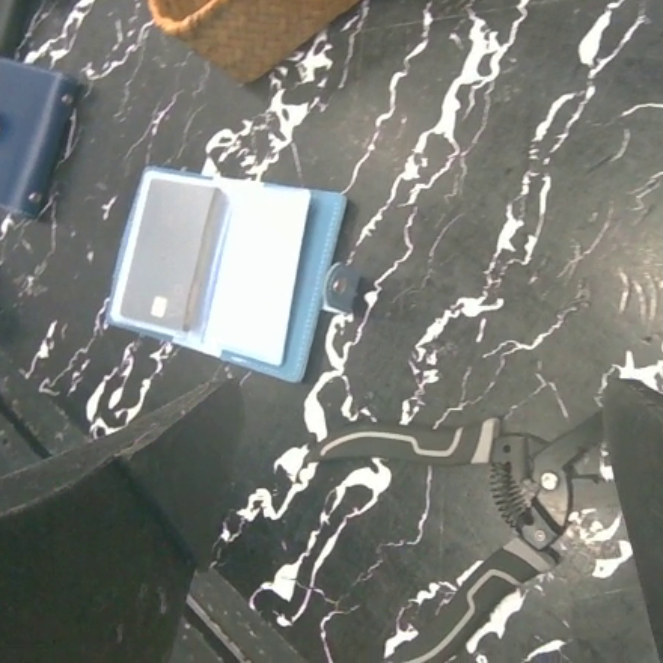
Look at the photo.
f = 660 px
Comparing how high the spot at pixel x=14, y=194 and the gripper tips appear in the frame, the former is higher.
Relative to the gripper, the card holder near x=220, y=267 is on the left.
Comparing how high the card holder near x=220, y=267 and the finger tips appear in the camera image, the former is higher.
